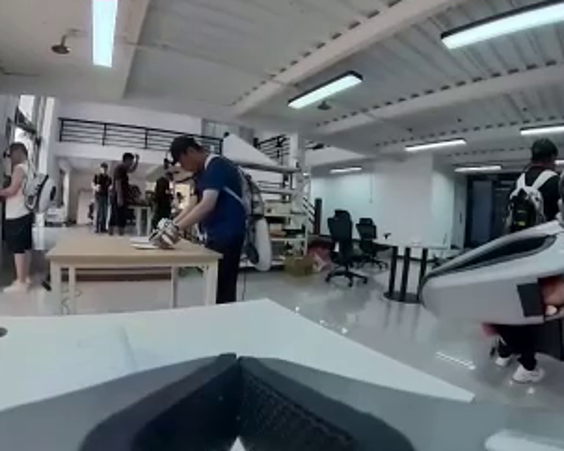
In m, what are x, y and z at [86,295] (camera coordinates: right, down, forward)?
(-2.274, 0.856, 2.758)

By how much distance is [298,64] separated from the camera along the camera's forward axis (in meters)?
3.155

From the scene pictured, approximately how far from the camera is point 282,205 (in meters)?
4.839

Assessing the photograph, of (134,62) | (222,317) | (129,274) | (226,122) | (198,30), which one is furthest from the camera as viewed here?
(226,122)

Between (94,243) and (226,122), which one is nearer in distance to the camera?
(94,243)

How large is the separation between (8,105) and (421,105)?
22.082 ft

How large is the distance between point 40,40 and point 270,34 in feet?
8.743

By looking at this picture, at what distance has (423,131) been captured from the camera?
17.176ft

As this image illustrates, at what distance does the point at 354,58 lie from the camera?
302.2 cm

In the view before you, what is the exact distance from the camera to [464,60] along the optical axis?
109.29 inches

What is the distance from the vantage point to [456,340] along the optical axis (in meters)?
2.475

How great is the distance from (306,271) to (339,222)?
1028 millimetres

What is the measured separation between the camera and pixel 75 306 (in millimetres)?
1928

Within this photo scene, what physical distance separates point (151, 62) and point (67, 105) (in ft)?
8.959

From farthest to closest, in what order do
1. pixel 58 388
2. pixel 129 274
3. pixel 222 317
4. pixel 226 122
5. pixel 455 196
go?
pixel 455 196 → pixel 226 122 → pixel 129 274 → pixel 222 317 → pixel 58 388

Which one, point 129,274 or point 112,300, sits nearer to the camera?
point 112,300

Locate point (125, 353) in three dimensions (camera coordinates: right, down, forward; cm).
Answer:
(-27.2, 23.4, 42.6)

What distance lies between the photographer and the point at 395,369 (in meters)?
0.492

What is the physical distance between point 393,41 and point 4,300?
4853 mm

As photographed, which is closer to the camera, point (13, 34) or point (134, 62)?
point (13, 34)

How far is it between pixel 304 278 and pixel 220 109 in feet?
10.617

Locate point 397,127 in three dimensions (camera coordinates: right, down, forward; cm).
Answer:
(224.2, -183.8, 513.7)

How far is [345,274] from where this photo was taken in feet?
14.697
